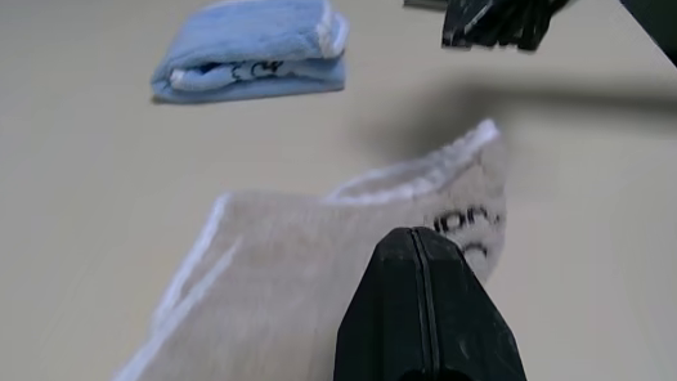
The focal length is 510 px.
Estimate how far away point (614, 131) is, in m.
0.36
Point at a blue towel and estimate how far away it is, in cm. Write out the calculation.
Position in the image: (255, 46)
Edge pixels: (166, 54), (346, 39)
Size in pixels = √((346 - 166)² + (54 - 39)²) = 181 px
True size ≈ 14.6 cm
Depth = focal length · true size / size in pixels = 510 · 14.6 / 181 = 41.1 cm
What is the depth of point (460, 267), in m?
0.10
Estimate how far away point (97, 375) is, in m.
0.22
